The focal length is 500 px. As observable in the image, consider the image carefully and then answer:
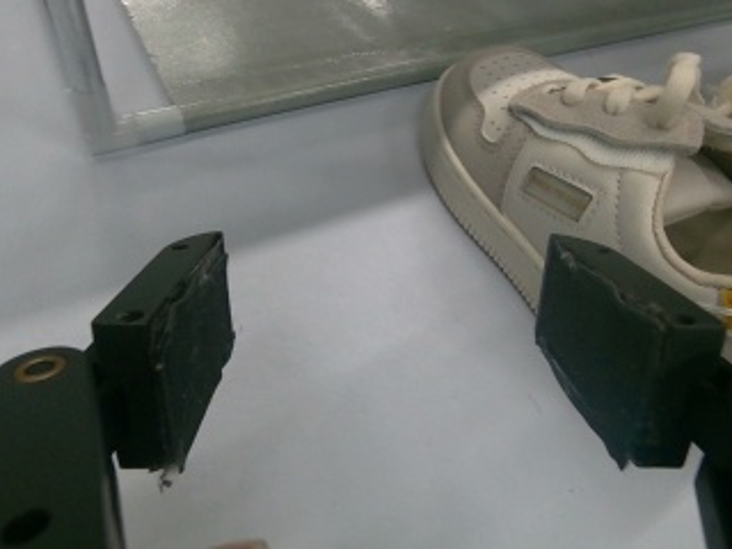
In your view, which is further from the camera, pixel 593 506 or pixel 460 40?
pixel 460 40

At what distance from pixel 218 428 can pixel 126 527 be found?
3.2cm

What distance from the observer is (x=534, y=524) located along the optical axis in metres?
0.14

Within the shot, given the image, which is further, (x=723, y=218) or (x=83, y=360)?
(x=723, y=218)

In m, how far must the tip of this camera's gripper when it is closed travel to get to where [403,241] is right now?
0.08

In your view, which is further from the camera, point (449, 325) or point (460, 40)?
point (460, 40)

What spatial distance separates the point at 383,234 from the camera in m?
0.19

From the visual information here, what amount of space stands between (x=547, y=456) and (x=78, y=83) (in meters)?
0.19

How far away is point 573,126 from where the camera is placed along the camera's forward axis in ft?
0.50

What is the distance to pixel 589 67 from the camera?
28.0cm

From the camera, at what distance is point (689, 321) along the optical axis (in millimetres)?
73

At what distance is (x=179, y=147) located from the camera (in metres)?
0.19

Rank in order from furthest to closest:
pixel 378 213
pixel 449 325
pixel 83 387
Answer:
pixel 378 213 > pixel 449 325 > pixel 83 387

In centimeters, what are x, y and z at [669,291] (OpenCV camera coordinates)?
(4.9, 0.3, 8.0)

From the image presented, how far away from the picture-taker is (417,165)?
0.21m

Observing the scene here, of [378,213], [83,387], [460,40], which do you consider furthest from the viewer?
[460,40]

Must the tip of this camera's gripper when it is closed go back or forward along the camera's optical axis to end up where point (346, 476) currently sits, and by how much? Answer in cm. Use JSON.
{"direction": "forward", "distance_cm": 3.1}

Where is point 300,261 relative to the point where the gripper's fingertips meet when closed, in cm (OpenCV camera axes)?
(-2.5, 0.0, 6.7)

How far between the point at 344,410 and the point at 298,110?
0.13 meters

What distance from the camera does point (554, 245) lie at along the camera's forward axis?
0.324 feet

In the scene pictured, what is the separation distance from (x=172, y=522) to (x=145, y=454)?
0.06 m

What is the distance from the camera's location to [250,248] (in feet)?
0.57

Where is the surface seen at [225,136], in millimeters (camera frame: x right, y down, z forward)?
(-58, -57, 202)

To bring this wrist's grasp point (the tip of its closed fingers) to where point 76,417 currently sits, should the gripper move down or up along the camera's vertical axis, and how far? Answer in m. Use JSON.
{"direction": "down", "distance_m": 0.022}

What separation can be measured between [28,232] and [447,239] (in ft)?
0.48

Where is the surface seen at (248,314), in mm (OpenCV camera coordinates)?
(-38, 13, 161)
